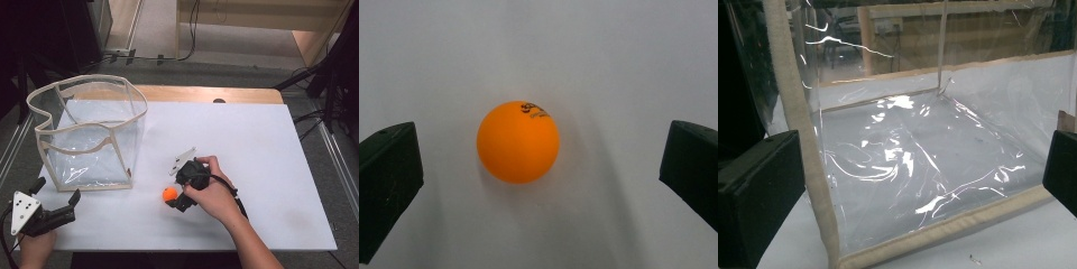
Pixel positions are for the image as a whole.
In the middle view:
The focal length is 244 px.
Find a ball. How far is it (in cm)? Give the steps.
Location: (518, 141)
Endpoints: (477, 142), (559, 142)
Span in the image = 559 - 477 = 82 px
Real span ≈ 3.8 cm
Distance from the camera = focal length * real span / span in the image = 244 * 3.8 / 82 = 11.3 cm
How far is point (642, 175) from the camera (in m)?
0.13
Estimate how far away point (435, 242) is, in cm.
13.0
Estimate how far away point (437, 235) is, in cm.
13.1
